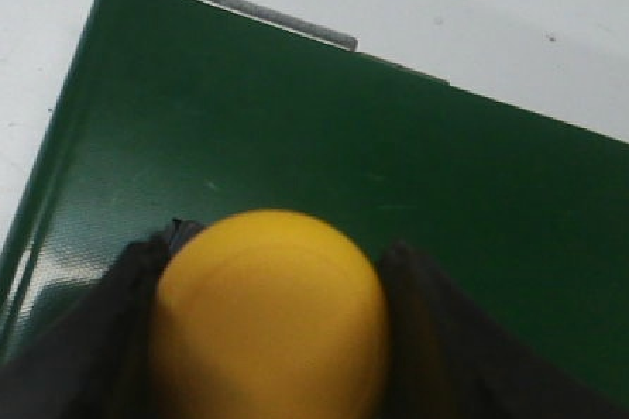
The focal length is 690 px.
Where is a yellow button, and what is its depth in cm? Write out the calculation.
Location: (268, 356)
Edges: (151, 348), (388, 348)
Span in the image = 388 − 151 = 237 px
Actual span ≈ 3.7 cm
Depth = focal length × actual span / span in the image = 690 × 3.7 / 237 = 10.8 cm
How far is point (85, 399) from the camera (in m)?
0.074
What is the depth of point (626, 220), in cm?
22.1
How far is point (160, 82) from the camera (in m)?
0.197
